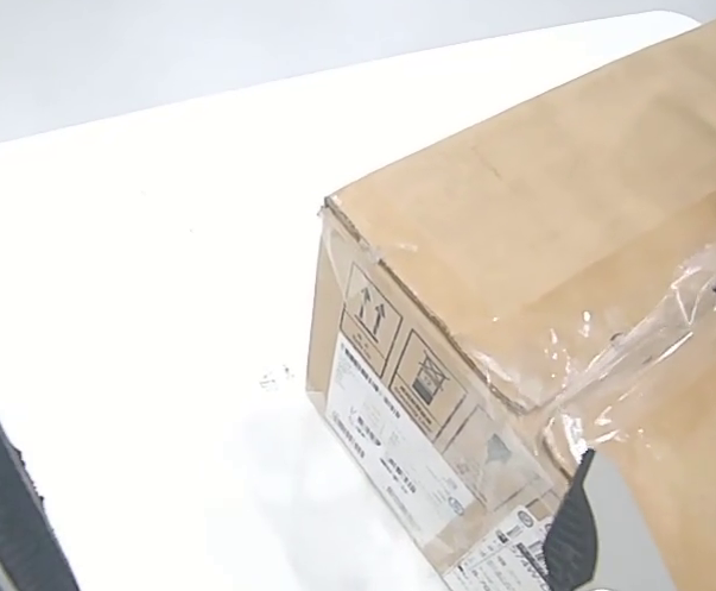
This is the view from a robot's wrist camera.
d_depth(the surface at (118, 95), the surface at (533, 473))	127 centimetres
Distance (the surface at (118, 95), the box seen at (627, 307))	151 centimetres
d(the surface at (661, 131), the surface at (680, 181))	3 centimetres
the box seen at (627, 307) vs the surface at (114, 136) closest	The box seen at (627, 307)
